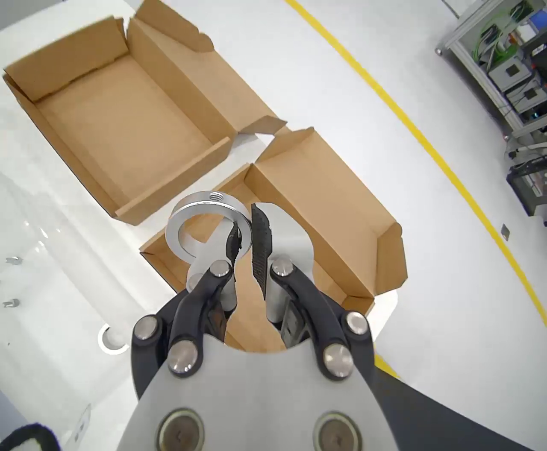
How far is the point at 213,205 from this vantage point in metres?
0.12

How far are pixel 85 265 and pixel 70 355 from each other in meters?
0.13

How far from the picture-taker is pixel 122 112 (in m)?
0.37

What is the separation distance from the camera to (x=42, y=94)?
34.0 centimetres

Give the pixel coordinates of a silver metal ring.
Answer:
(208, 226)

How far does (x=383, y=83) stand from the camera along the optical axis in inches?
63.32

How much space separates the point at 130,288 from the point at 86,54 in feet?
1.40

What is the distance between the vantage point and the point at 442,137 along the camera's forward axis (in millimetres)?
1652

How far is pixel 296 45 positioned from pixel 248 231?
6.105ft

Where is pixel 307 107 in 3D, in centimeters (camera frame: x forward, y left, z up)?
(138.0, -30.6, 75.2)

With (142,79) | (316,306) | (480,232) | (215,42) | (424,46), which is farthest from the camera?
(424,46)

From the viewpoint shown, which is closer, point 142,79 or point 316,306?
point 316,306

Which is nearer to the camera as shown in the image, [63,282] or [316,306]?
[316,306]

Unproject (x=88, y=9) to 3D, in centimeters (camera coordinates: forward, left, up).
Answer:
(40.1, 37.8, 45.8)

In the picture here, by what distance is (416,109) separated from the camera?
163.8 centimetres

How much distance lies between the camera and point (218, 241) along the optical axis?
0.368ft

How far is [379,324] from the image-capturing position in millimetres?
412

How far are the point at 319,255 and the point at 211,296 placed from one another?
33.6 centimetres
